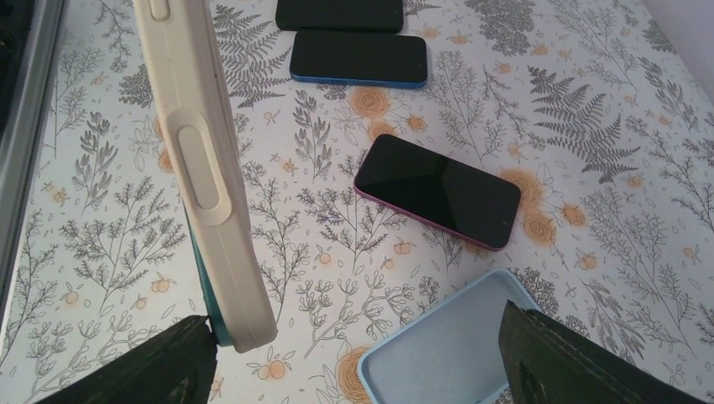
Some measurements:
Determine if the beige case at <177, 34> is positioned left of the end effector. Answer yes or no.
Yes.
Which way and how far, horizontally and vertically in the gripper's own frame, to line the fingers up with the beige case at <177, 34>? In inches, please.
Left: 1.6in, then up: 2.8in.
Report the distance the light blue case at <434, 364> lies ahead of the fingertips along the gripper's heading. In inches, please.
5.1in.
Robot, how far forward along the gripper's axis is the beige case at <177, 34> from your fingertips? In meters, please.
0.013m.
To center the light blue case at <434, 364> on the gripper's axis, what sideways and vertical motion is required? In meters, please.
Right: 0.054m, then down: 0.160m.
